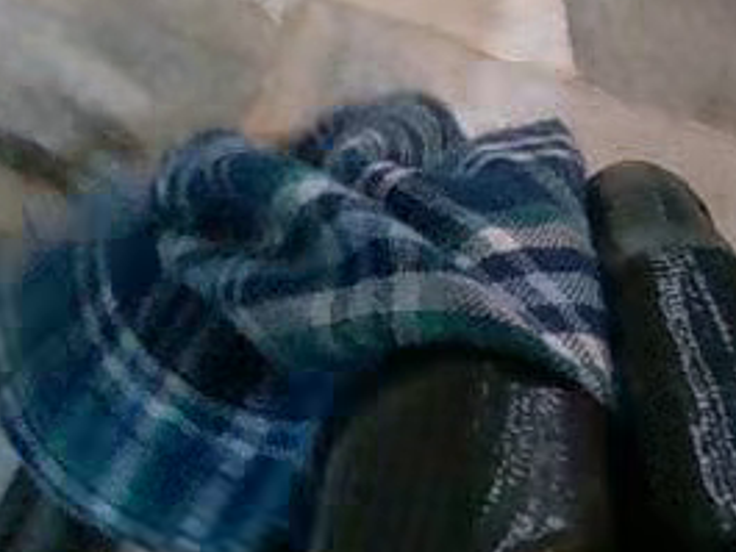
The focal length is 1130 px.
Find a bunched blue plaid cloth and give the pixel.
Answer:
[276,334]

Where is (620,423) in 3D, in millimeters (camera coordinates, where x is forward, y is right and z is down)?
(64, 14, 8)

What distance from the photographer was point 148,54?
0.674 meters

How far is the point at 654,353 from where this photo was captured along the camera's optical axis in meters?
0.065

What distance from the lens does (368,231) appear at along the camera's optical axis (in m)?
0.077

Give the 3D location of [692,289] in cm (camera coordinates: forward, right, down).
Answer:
(6.9, 2.0, 0.1)

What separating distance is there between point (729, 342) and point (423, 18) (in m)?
0.664

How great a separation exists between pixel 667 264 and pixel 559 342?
1.2 cm

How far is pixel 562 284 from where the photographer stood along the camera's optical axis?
0.069 meters

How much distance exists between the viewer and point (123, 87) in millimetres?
672

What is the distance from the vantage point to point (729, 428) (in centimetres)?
6.0

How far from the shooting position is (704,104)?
2.439ft

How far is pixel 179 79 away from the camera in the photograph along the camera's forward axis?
0.678 meters

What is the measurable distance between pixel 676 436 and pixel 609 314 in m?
0.011
